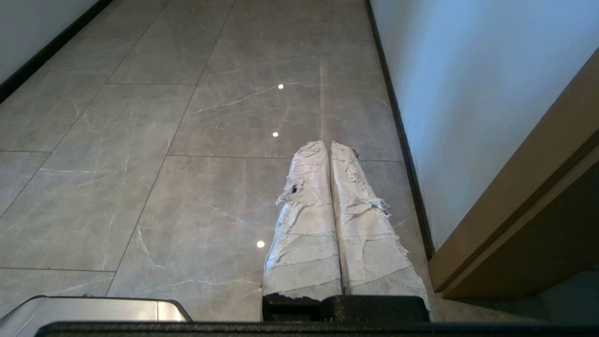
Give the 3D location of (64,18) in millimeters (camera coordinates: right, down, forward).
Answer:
(-1245, -795, 1576)

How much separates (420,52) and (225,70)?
87.1 cm

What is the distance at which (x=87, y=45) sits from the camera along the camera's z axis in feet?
5.131

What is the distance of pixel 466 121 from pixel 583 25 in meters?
0.294

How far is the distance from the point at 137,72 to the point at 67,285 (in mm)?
990

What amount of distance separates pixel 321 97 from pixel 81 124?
0.958m

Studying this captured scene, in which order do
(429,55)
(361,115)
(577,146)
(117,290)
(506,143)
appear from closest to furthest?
1. (577,146)
2. (506,143)
3. (117,290)
4. (429,55)
5. (361,115)

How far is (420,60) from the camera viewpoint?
3.109ft

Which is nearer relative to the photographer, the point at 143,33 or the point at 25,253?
the point at 25,253

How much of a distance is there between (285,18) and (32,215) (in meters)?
1.529

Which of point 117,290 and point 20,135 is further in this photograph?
point 20,135

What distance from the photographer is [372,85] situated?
134.5 centimetres

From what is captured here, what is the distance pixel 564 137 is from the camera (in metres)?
0.402

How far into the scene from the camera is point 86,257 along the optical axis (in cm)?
81.8

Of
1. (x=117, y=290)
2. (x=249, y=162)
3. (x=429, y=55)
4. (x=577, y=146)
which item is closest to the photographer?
(x=577, y=146)

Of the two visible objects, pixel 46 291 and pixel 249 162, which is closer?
pixel 46 291

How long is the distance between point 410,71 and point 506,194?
2.144 feet

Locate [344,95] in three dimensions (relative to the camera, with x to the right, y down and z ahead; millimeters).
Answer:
(190, -313, 1294)

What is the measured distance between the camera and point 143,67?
1.432 m

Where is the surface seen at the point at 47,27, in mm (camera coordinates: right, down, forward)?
(-1252, -699, 1479)

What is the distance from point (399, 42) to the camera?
1.172m

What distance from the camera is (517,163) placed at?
1.615ft

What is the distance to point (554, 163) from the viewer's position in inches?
16.49
